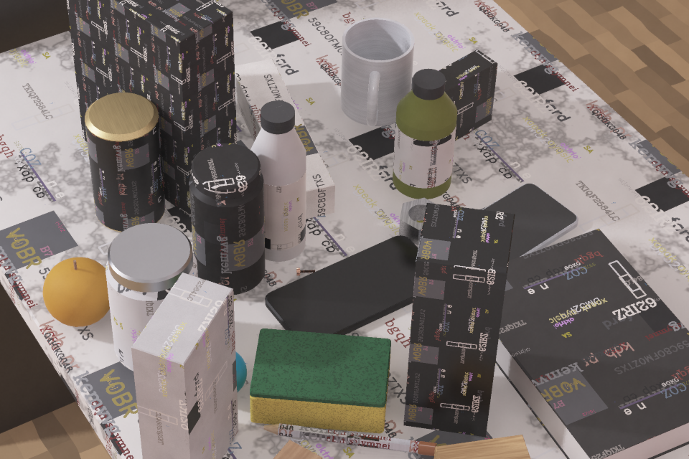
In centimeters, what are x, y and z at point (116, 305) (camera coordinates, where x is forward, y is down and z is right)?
(136.7, 6.3, -18.9)

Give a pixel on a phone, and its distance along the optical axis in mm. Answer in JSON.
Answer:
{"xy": [349, 290], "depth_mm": 1484}

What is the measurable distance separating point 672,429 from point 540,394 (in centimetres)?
11.2

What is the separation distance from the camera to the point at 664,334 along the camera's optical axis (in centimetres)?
142.1

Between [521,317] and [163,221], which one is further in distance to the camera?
[163,221]

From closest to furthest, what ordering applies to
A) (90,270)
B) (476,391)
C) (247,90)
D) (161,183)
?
1. (476,391)
2. (90,270)
3. (161,183)
4. (247,90)

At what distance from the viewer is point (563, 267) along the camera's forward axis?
4.844 ft

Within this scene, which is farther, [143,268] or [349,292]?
[349,292]

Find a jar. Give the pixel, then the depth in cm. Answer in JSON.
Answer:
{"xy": [228, 216], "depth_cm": 141.2}

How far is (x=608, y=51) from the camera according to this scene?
9.144 ft

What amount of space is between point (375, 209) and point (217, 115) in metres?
0.180

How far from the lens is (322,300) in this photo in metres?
1.475

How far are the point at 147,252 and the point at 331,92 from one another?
1.324 feet

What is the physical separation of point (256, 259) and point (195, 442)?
0.778 ft

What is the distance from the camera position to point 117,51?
4.910ft

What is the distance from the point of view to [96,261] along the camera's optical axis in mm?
1450

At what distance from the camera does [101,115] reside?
147.6cm

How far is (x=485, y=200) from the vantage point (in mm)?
1585

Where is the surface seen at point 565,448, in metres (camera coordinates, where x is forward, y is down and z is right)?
(1.364, 0.181, 0.183)
